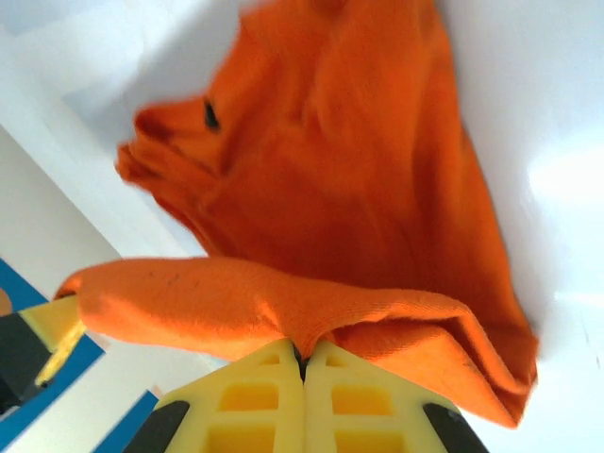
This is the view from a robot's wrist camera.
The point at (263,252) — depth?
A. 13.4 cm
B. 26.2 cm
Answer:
B. 26.2 cm
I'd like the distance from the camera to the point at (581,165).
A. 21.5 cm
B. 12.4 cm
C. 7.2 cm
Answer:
B. 12.4 cm
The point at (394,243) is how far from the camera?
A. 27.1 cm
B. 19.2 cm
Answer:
B. 19.2 cm
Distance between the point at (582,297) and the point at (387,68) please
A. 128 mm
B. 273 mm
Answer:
A. 128 mm
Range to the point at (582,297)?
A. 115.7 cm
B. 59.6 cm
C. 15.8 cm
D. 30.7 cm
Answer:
C. 15.8 cm
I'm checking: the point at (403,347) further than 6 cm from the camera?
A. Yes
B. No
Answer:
A. Yes
